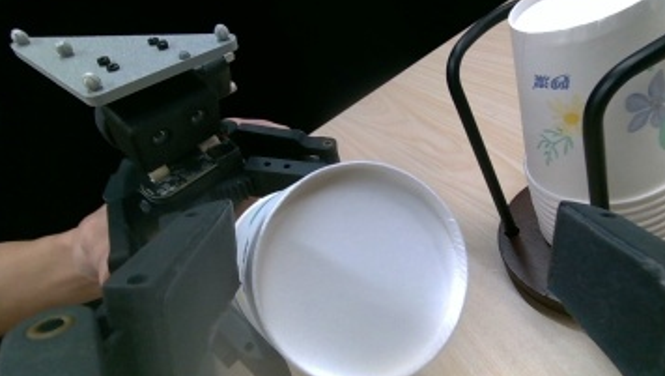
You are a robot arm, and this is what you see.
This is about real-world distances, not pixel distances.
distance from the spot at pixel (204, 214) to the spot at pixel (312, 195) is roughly 2.4 cm
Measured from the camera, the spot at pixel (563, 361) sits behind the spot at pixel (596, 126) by 5.5 cm.
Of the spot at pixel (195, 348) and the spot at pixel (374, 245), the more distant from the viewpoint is the spot at pixel (374, 245).
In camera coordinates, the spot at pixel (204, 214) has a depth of 8.8 cm.
